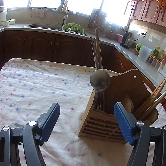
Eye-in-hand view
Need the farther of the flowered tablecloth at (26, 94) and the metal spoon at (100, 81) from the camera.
Looks like the flowered tablecloth.
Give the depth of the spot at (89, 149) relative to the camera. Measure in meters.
0.199 m from the camera.
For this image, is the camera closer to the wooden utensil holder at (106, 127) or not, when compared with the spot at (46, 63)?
yes
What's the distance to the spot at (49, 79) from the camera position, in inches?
It's roughly 14.5 in from the lens.
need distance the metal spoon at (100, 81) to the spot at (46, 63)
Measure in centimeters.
About 33.8 cm apart.
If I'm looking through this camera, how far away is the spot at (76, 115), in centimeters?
Depth: 27.6 cm.
